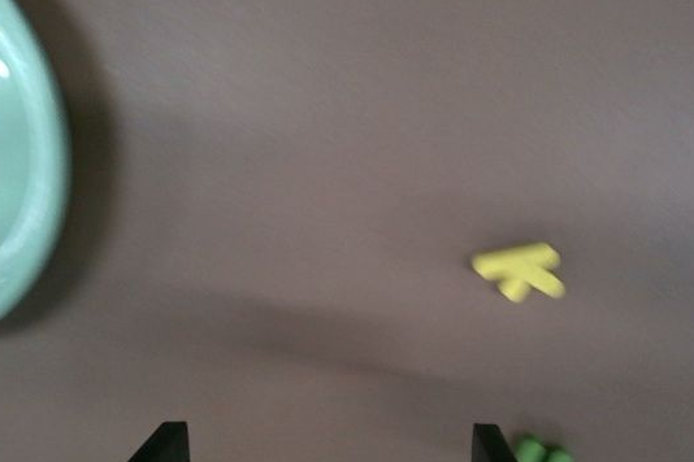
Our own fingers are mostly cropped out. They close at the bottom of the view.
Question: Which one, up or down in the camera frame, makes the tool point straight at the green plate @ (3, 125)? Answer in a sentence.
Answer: To line up on the green plate, the camera view shows the gripper should go up.

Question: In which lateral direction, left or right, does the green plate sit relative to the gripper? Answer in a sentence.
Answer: Relative to the gripper, the green plate is on the left.

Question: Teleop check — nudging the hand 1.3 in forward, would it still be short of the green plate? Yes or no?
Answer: Yes

